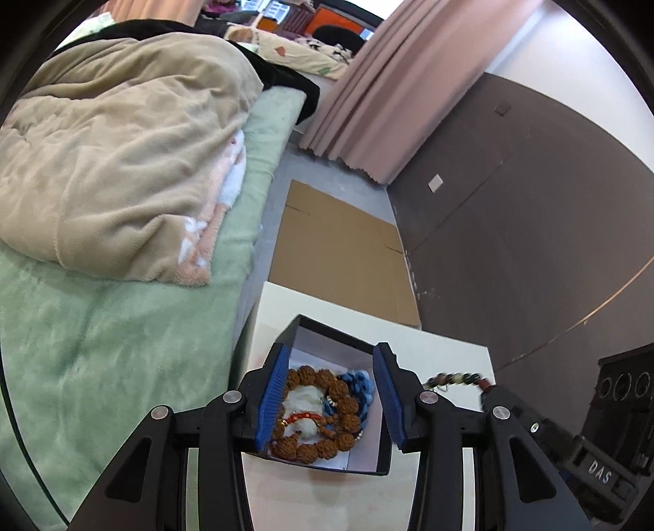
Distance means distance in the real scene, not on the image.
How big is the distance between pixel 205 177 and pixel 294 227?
2.443ft

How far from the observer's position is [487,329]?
2.458ft

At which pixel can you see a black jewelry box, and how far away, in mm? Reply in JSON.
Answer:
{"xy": [377, 441], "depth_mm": 181}

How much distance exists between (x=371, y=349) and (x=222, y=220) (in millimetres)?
226

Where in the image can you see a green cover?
(102,347)

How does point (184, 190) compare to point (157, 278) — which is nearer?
point (157, 278)

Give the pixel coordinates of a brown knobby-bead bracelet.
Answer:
(346, 406)

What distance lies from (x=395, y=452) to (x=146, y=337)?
0.27m

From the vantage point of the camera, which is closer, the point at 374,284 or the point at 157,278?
the point at 157,278

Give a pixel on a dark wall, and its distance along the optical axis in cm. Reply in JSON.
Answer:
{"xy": [511, 213], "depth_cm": 75.0}

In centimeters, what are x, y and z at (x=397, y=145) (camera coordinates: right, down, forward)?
(42.1, -85.9, 134.6)

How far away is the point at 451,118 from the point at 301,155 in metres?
0.98

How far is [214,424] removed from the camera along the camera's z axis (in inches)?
2.27

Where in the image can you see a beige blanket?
(119, 151)

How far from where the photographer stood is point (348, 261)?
1055 millimetres

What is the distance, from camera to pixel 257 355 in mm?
219

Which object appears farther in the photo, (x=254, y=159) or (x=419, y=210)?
(x=419, y=210)

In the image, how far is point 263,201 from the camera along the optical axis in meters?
0.37

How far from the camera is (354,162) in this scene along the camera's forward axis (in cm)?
147.6

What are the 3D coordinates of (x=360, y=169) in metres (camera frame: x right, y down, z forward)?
(0.221, -0.817, 1.651)

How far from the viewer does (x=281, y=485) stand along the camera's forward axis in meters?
0.16

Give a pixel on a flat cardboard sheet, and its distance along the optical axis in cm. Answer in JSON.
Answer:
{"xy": [339, 248], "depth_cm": 107.4}

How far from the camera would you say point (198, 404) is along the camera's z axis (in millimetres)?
171
